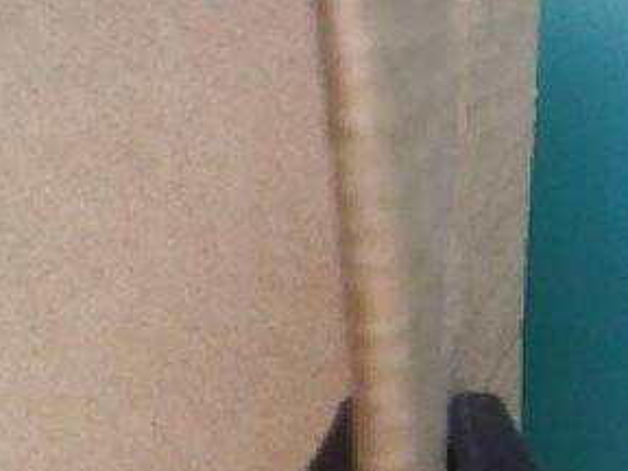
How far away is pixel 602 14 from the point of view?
0.272 m

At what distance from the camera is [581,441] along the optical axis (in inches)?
11.04

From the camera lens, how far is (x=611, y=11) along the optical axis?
27.1cm

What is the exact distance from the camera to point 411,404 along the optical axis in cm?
9.7

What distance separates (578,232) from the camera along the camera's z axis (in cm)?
27.8

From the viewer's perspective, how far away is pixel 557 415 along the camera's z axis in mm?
283

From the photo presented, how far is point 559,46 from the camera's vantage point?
0.277 metres

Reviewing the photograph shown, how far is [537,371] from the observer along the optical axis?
284 millimetres

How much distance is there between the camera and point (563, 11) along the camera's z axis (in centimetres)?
27.6
